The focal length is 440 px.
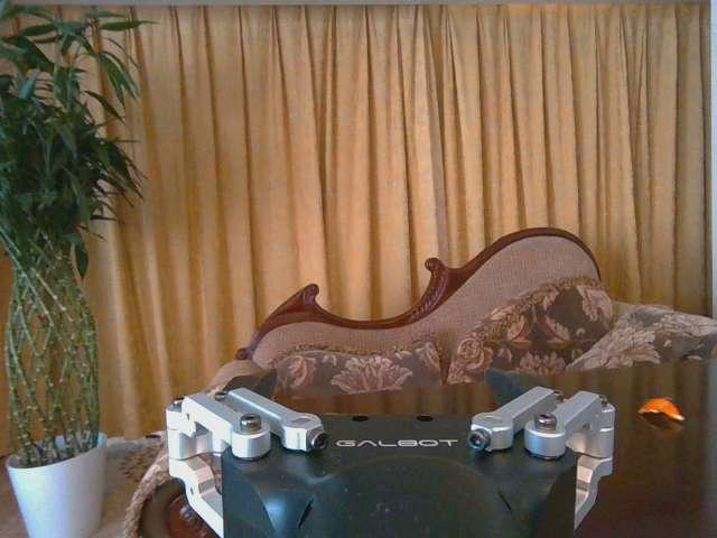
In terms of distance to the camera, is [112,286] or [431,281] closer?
[431,281]

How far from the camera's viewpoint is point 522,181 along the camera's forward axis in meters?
2.608

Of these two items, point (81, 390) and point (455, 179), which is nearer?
point (81, 390)

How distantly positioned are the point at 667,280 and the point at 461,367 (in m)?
1.846

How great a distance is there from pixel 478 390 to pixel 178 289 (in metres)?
2.026

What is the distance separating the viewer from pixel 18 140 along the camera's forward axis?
151.6 centimetres

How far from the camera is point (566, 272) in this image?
1.984 metres

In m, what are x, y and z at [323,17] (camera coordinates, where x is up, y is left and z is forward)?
(1.395, 0.199, 2.378)

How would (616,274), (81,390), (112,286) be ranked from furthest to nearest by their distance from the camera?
(616,274), (112,286), (81,390)

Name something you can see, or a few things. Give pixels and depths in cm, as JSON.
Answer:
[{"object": "white pot", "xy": [52, 493], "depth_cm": 163.1}, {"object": "orange scrap", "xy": [658, 409], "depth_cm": 62.3}]

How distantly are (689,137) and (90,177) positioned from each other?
3249 millimetres

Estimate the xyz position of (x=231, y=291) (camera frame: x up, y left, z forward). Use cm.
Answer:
(-9.6, 71.0, 243.9)

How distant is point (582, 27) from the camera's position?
2.573 metres

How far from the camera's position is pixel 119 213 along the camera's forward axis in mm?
2323

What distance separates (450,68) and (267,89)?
3.400 feet

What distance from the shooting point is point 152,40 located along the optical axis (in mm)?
2284

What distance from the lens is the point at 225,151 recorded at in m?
2.370

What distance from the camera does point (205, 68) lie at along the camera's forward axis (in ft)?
7.611
